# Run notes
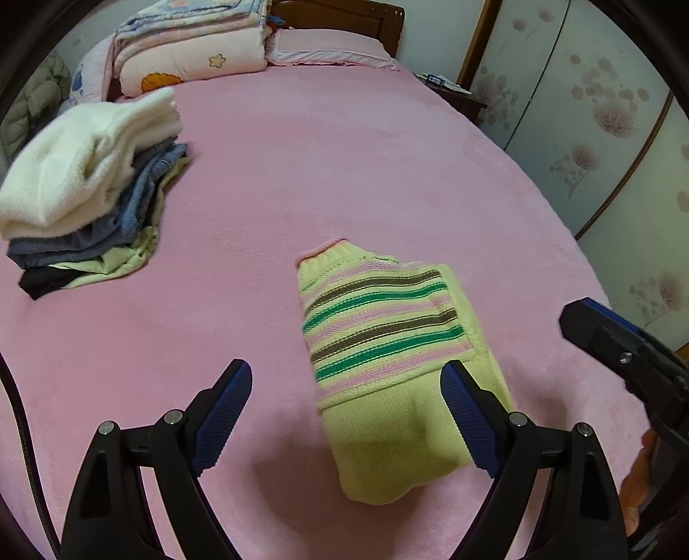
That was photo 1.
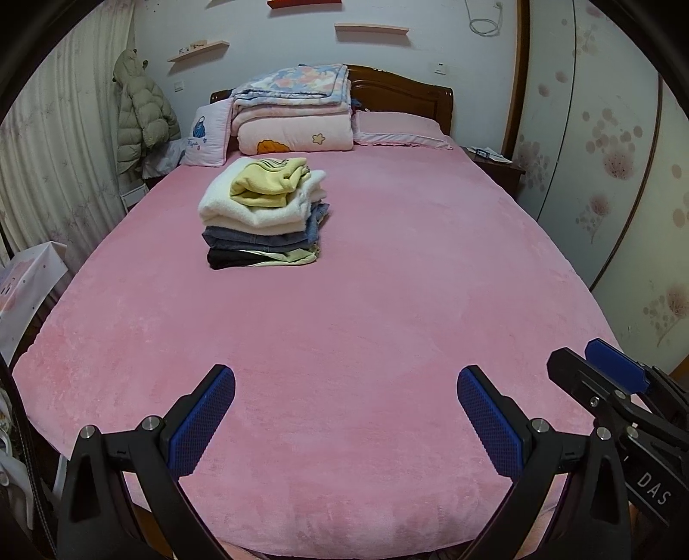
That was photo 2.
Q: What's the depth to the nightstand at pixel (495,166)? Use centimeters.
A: approximately 145.0 cm
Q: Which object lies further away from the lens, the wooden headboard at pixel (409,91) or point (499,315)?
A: the wooden headboard at pixel (409,91)
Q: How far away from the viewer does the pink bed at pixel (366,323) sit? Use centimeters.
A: approximately 47.6 cm
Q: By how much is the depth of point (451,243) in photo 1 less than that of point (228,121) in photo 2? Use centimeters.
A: 75.0 cm
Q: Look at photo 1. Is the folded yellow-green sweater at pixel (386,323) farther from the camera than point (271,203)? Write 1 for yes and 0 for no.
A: 0
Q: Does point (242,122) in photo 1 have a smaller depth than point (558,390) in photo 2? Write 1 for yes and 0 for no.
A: 0
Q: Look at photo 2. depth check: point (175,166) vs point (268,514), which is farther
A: point (175,166)
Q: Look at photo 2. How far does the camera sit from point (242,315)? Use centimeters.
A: approximately 48.7 cm
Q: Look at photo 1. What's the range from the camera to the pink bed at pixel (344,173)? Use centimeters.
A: approximately 38.2 cm
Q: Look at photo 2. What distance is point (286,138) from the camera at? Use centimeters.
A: approximately 118.6 cm
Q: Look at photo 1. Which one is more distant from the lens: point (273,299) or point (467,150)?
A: point (467,150)
